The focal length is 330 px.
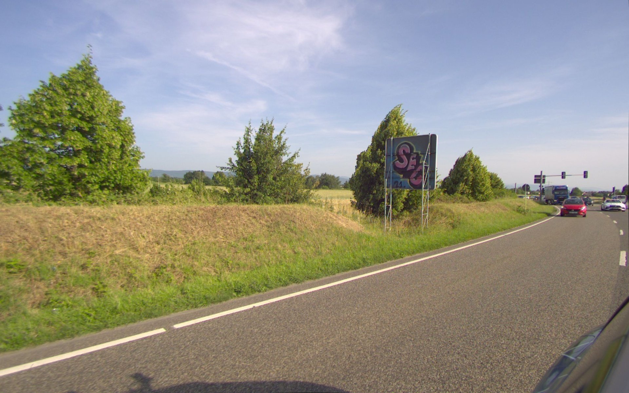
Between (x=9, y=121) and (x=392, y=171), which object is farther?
(x=392, y=171)

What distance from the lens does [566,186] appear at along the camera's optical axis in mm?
65150

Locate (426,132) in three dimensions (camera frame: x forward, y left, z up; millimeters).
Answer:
(14129, -5058, 2509)

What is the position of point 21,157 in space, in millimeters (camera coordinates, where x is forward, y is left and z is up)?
(8055, 7151, 848)

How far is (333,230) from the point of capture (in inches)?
360

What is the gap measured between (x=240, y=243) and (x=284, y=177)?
5.20m

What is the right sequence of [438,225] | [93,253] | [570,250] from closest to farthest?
1. [93,253]
2. [570,250]
3. [438,225]

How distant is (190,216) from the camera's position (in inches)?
277

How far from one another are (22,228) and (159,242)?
6.59 ft

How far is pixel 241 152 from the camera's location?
1106cm

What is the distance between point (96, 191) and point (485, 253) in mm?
10031

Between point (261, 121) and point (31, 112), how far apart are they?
611 cm

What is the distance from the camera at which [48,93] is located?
26.5 feet

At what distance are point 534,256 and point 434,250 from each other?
237cm

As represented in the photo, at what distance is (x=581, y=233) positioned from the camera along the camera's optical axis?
13.2m

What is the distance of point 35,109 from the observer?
795cm

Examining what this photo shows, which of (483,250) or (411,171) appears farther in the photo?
(411,171)

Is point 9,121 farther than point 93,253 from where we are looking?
Yes

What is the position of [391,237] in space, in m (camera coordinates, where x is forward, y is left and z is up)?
(10.54, -2.64, -1.40)

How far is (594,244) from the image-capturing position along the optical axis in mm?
10377

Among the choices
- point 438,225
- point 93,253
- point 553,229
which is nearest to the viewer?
point 93,253

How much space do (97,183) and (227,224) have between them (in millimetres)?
3776

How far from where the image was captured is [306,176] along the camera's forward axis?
14.1m
